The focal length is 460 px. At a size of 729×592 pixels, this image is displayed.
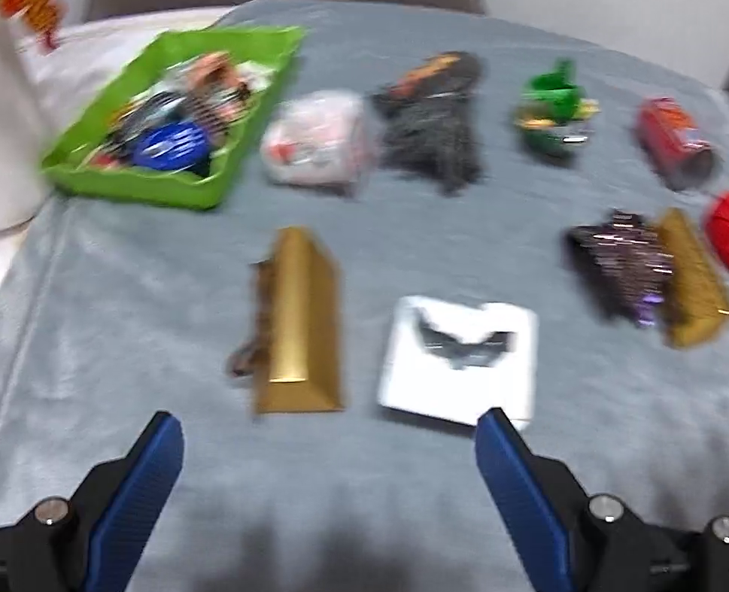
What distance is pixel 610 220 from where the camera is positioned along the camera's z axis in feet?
0.961

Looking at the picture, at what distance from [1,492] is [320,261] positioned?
25.4 cm

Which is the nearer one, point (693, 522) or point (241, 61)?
point (693, 522)

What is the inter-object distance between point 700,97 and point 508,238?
0.505 m

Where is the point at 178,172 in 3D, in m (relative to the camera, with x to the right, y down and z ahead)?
(-0.139, -0.094, 0.321)

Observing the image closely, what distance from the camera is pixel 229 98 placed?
408 millimetres

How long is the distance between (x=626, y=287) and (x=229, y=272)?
0.265 metres

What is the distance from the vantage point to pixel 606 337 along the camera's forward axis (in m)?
0.284

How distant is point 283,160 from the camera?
1.058 feet

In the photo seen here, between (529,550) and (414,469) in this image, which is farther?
(414,469)

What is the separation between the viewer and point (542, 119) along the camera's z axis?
1.136 ft

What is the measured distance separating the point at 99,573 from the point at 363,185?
322mm

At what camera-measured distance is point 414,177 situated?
1.167 ft

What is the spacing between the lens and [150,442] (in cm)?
9.2

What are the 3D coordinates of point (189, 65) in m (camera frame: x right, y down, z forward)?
(-0.176, -0.241, 0.411)

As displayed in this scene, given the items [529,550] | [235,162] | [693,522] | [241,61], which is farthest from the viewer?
[241,61]

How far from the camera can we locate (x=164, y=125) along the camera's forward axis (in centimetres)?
34.7
